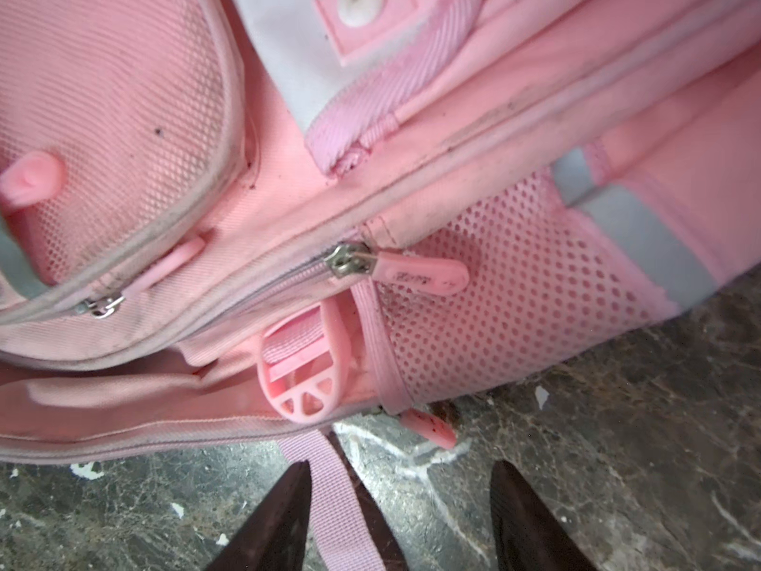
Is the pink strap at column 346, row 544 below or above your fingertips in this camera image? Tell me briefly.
The pink strap at column 346, row 544 appears below the fingertips in the camera image.

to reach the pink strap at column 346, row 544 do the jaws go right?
nope

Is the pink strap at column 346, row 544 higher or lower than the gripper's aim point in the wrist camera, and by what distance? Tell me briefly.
The pink strap at column 346, row 544 is 3 inches down.

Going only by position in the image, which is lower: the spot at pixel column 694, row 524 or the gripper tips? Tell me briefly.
In the image, the spot at pixel column 694, row 524 appears lower than the gripper tips.

